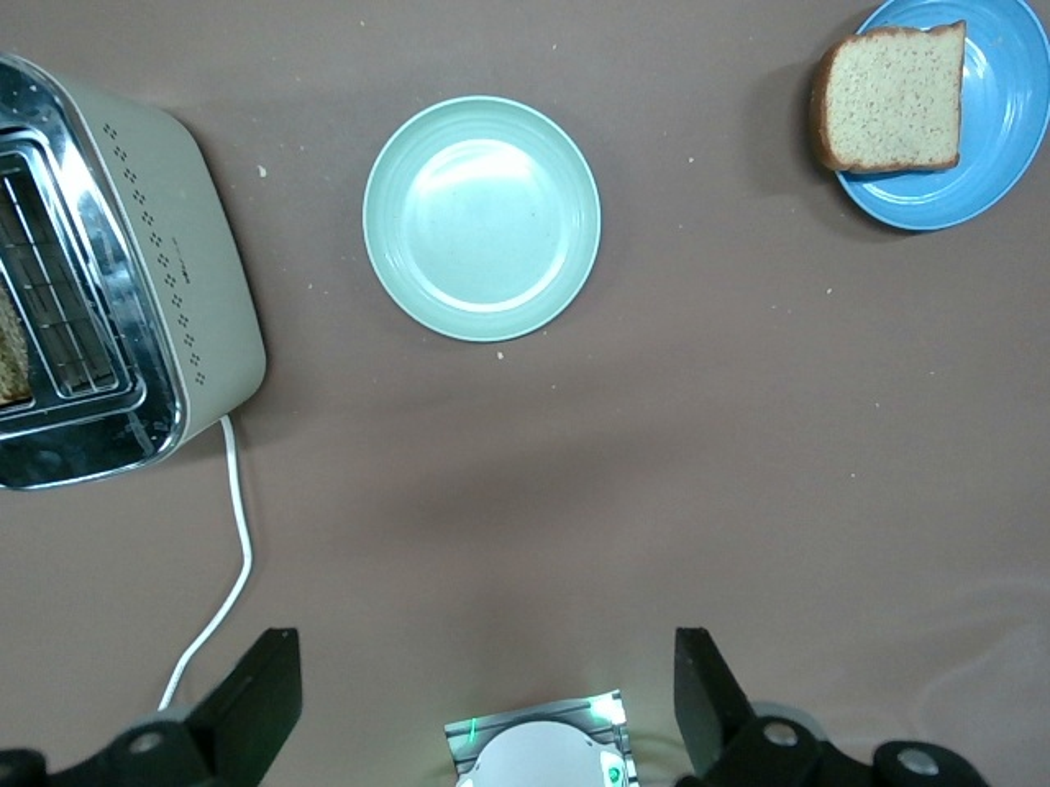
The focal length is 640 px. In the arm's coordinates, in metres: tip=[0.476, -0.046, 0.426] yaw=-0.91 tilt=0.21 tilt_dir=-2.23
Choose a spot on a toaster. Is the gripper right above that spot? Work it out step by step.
Toaster: pixel (133, 343)
Going straight down, the gripper lands at: (493, 336)
Gap right in the image ≈ -0.217 m
Gap up in the image ≈ 0.034 m
Image right, in the arm's axes = (cos(yaw), sin(yaw)) = (cos(-0.91), sin(-0.91)) = (0.614, -0.790)
Image up, in the arm's axes = (-sin(yaw), cos(yaw)) = (0.790, 0.614)
Move = gap right × image right + gap up × image up = -0.217 × (0.614, -0.790) + 0.034 × (0.790, 0.614) = (-0.106, 0.192) m
Target = tip + move = (0.476, -0.046) + (-0.106, 0.192) = (0.370, 0.146) m
Distance to move = √((-0.106)² + 0.192²) = 0.219 m
Lined up (within 0.02 m)? 0.219 ≥ 0.02, so no
